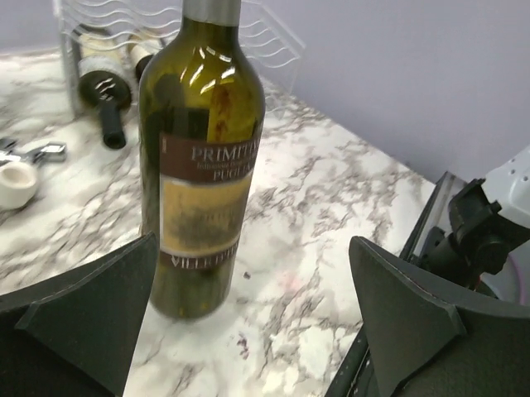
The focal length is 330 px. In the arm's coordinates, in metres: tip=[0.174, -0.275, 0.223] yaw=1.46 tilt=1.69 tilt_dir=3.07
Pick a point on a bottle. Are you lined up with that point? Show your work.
Bottle: pixel (201, 107)
Where the gripper would land, going straight down: (194, 389)
Offset right in the picture: about -0.037 m (measured parallel to the ground, though from here the point appears right of the landing spot)
Offset up in the picture: about 0.059 m
Picture right, in the arm's axes = (cos(yaw), sin(yaw)) = (cos(1.46), sin(1.46)) = (0.111, 0.994)
Picture up, in the arm's axes = (-sin(yaw), cos(yaw)) = (-0.994, 0.111)
Move = offset right * picture right + offset up * picture up = -0.037 * (0.111, 0.994) + 0.059 * (-0.994, 0.111) = (-0.063, -0.030) m
New position = tip + move = (0.174, -0.275) + (-0.063, -0.030) = (0.111, -0.305) m
Distance to move = sqrt((-0.063)^2 + (-0.030)^2) = 0.070 m
Lined up (within 0.02 m)? 0.070 >= 0.02, so no
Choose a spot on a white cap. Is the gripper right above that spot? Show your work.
White cap: pixel (19, 177)
Where the gripper would land, going straight down: (194, 389)
Offset right in the picture: about -0.217 m
Offset up in the picture: about 0.167 m
Picture right, in the arm's axes = (cos(yaw), sin(yaw)) = (cos(1.46), sin(1.46)) = (0.111, 0.994)
Picture up, in the arm's axes = (-sin(yaw), cos(yaw)) = (-0.994, 0.111)
Move = offset right * picture right + offset up * picture up = -0.217 * (0.111, 0.994) + 0.167 * (-0.994, 0.111) = (-0.190, -0.197) m
New position = tip + move = (0.174, -0.275) + (-0.190, -0.197) = (-0.016, -0.472) m
Distance to move = sqrt((-0.190)^2 + (-0.197)^2) = 0.274 m
Lined up (within 0.02 m)? 0.274 >= 0.02, so no
